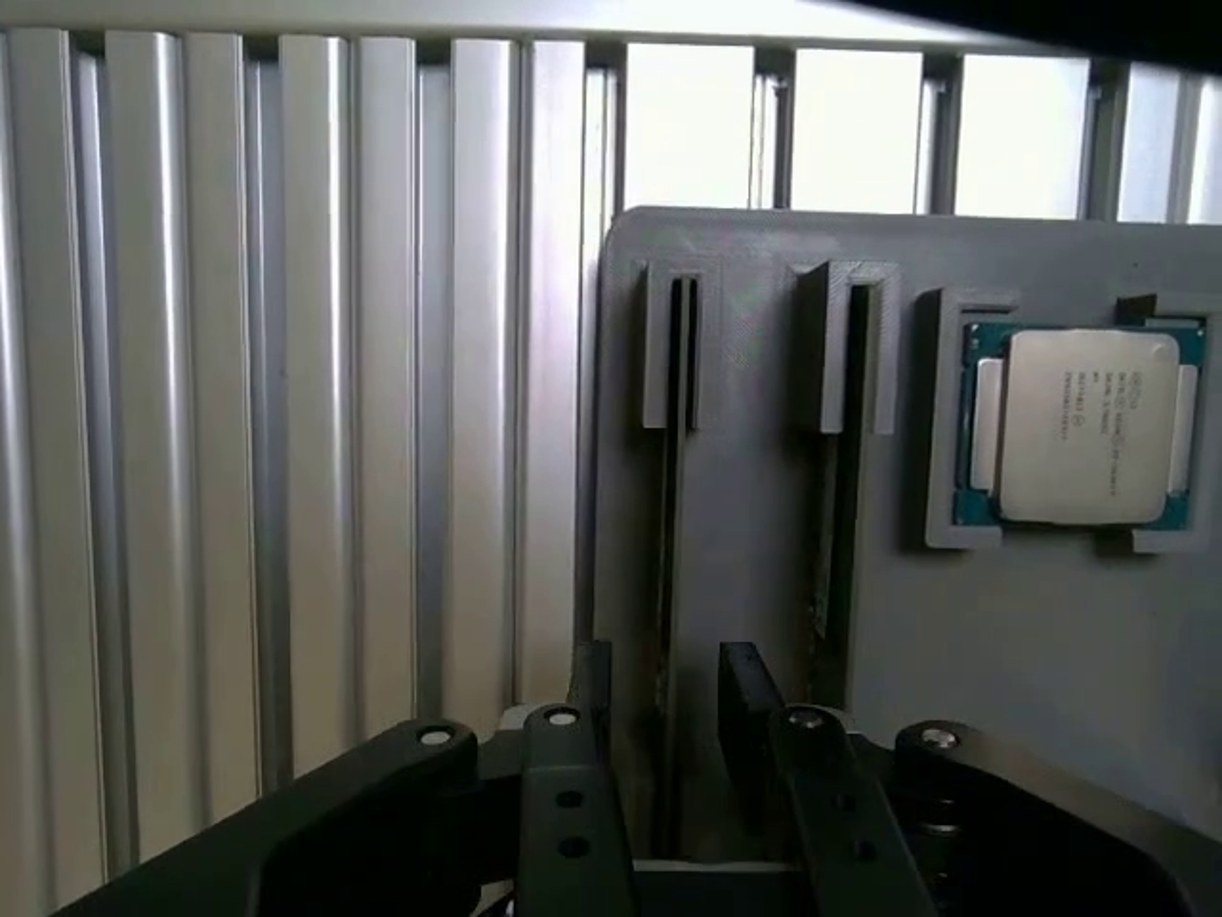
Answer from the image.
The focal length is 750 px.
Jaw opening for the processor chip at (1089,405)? 3.8 centimeters
